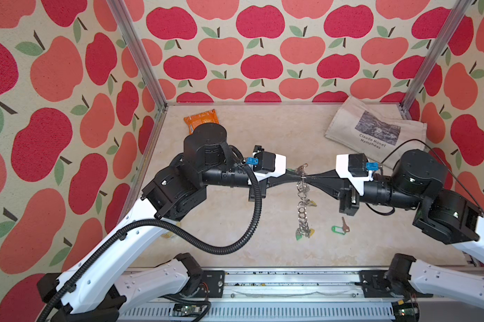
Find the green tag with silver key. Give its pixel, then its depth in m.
(342, 230), 0.849 m
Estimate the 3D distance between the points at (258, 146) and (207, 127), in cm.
10.7
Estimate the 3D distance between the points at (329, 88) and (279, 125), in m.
0.30
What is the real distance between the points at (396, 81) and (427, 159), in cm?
87.6
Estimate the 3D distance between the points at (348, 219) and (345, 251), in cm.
10.1
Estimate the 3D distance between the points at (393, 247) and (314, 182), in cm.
51.6
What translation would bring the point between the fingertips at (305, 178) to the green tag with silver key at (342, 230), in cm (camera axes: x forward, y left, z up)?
33.5, -17.0, -24.0
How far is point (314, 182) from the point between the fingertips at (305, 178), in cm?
1.9
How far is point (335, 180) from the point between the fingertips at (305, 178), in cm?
6.5
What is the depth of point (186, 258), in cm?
68.0
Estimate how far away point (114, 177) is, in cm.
90.7
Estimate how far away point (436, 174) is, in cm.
39.1
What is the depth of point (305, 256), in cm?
80.5
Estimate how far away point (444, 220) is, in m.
0.41
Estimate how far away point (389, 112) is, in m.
1.20
